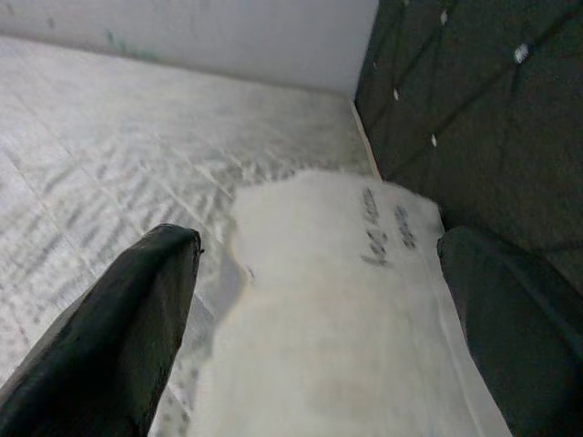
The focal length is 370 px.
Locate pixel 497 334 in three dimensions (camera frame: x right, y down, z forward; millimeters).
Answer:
(44, 26, 79)

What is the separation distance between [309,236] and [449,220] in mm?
247

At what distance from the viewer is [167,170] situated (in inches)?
29.40

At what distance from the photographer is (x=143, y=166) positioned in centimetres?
74.7

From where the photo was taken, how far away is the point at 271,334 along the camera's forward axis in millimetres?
329

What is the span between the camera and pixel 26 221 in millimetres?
571

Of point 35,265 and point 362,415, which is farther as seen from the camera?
point 35,265

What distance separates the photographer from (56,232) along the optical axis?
565 millimetres

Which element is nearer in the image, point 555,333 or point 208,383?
point 555,333

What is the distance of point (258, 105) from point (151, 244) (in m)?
1.06

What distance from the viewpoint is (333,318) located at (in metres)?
0.33

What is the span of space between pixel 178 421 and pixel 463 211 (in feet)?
1.44

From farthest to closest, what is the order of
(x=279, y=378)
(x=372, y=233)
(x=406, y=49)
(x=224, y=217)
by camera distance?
1. (x=406, y=49)
2. (x=224, y=217)
3. (x=372, y=233)
4. (x=279, y=378)

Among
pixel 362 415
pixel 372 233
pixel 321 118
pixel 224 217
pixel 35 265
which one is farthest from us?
pixel 321 118

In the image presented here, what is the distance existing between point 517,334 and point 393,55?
0.94m

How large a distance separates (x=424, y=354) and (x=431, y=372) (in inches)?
0.61

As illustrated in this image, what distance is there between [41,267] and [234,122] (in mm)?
591

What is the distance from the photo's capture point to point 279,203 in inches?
19.84

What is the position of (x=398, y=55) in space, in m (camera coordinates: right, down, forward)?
(0.246, -0.371, 0.862)

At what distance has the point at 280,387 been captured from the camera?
28.9 cm

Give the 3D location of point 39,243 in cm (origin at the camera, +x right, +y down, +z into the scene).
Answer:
(-37.2, 4.3, 54.3)

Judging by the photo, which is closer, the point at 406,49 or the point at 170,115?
the point at 406,49

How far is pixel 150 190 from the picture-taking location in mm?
687
